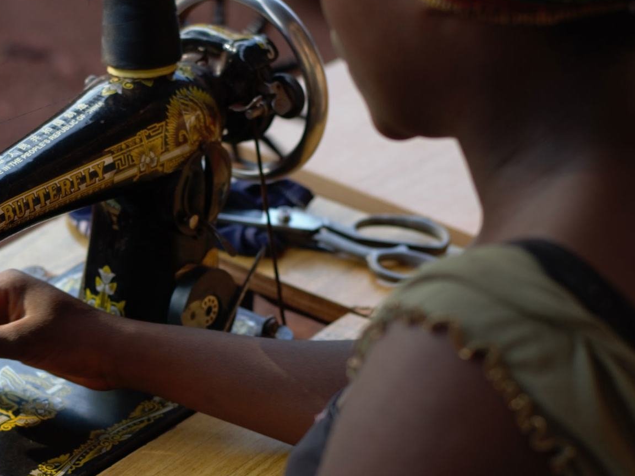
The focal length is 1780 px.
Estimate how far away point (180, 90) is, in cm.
126.9
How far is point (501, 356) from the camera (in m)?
0.89
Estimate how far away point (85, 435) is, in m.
1.25
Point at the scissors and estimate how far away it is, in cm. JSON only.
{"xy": [351, 238], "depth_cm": 147.7}
